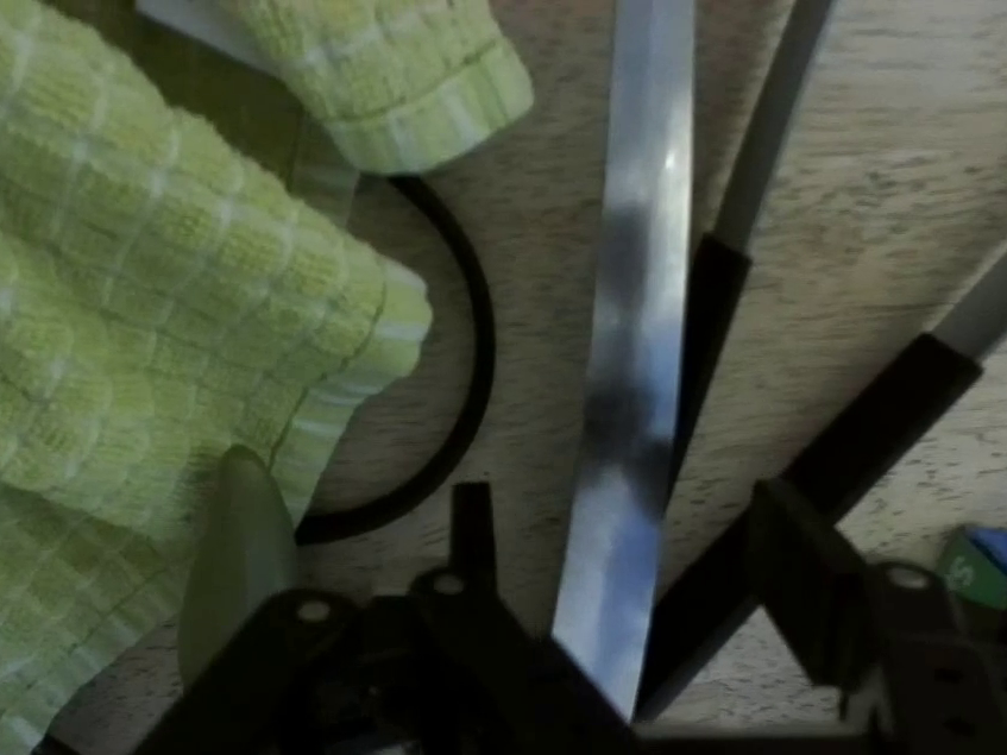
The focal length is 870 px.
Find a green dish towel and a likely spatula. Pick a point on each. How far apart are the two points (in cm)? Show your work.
Green dish towel: at (18, 320), depth ≈ 12.8 cm
Likely spatula: at (635, 346), depth ≈ 16.1 cm
Difference in the image plane ≈ 9.7 cm
Depth difference = 16.1 - 12.8 = 3.3 cm
Total distance = sqrt(difference in the image plane^2 + depth difference^2) = sqrt(9.7^2 + 3.3^2) = 10.2 cm
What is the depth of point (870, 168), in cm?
16.9
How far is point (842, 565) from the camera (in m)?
0.13
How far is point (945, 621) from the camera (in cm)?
11.1
